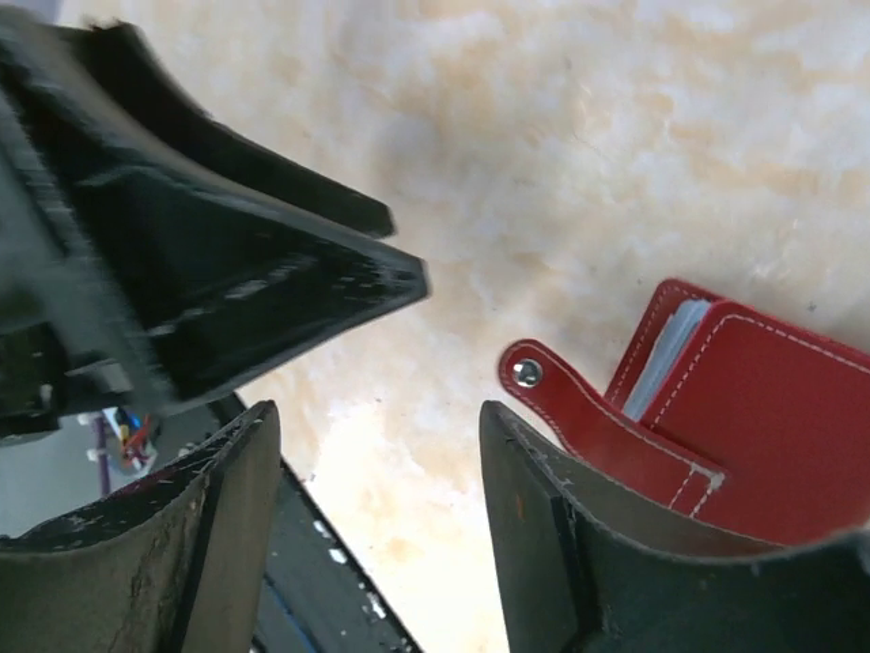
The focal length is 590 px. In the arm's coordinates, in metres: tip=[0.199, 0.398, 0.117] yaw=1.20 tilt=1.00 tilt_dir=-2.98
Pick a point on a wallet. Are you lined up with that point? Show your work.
Wallet: at (757, 425)
Spot straight below the gripper: (509, 380)
Offset right in the image ≈ 0.076 m
Offset up in the image ≈ -0.004 m
Image right, in the arm's axes = (cos(yaw), sin(yaw)) = (cos(1.20), sin(1.20)) = (0.362, 0.932)
Image up, in the arm's axes = (-sin(yaw), cos(yaw)) = (-0.932, 0.362)
Move = offset right × image right + offset up × image up = 0.076 × (0.362, 0.932) + (-0.004) × (-0.932, 0.362) = (0.031, 0.069) m
Target = tip + move = (0.199, 0.398) + (0.031, 0.069) = (0.230, 0.467) m
Length of the move = √(0.031² + 0.069²) = 0.076 m
Lined up (within 0.02 m)? 0.076 ≥ 0.02, so no
